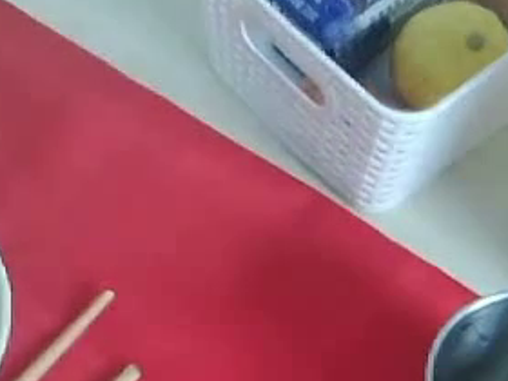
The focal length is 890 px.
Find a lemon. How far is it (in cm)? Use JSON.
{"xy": [449, 42], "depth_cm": 39.5}
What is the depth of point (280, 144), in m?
0.437
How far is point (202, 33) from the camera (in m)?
0.466
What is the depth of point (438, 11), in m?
0.408
